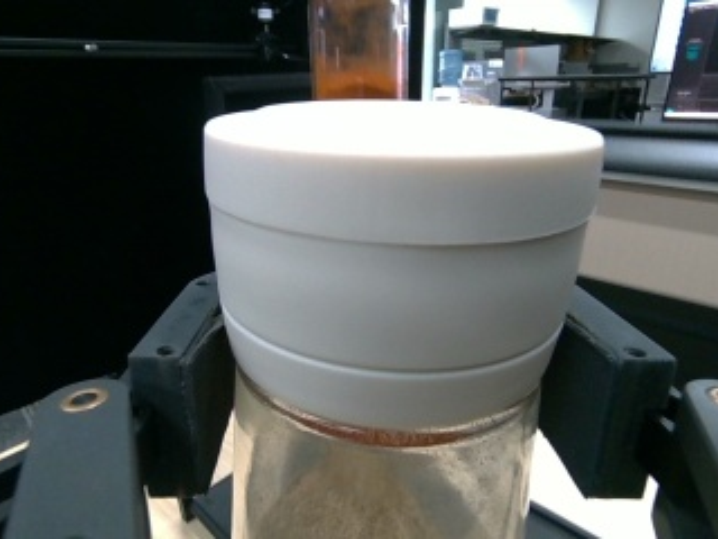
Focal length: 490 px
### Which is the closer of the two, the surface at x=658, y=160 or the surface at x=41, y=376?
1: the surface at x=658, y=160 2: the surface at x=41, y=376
2

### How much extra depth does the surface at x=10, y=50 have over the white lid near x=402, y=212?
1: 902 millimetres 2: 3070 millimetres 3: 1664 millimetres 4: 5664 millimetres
1

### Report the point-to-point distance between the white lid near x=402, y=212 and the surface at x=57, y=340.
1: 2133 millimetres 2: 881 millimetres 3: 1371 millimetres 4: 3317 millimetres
3

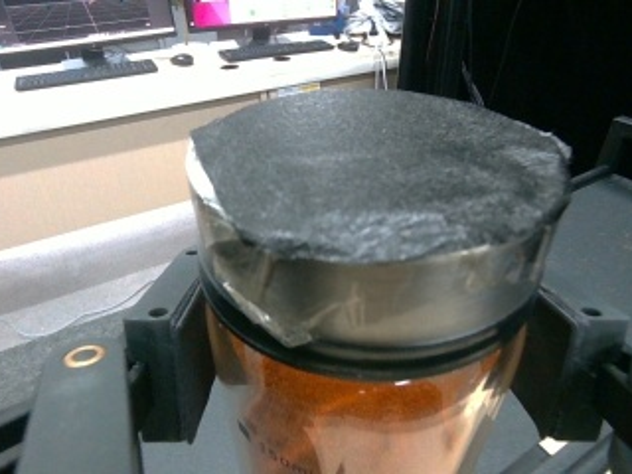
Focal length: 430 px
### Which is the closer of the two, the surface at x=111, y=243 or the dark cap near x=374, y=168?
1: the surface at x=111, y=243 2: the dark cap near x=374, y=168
2

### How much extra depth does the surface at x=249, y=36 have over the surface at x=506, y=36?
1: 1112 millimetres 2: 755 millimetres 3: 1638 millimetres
2

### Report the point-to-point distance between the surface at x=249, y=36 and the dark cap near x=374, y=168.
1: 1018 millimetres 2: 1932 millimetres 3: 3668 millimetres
2

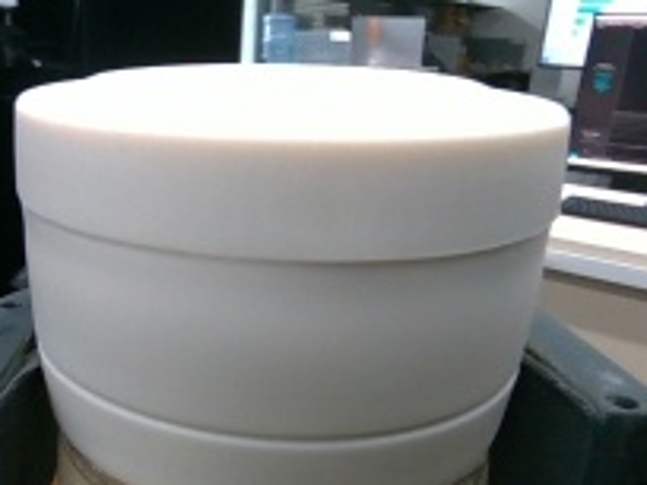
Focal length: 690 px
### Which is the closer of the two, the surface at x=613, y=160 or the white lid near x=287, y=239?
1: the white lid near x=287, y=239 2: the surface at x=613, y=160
1

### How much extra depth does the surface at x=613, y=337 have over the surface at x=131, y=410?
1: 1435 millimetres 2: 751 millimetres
1

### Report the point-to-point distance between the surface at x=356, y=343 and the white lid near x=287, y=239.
12 millimetres

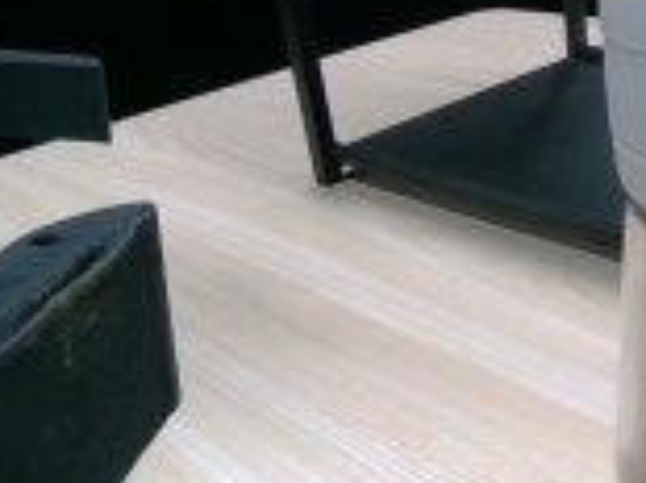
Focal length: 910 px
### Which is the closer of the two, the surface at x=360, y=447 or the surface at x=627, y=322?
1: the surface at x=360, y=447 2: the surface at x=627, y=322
2

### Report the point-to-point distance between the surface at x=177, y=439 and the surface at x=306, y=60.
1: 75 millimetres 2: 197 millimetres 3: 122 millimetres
2

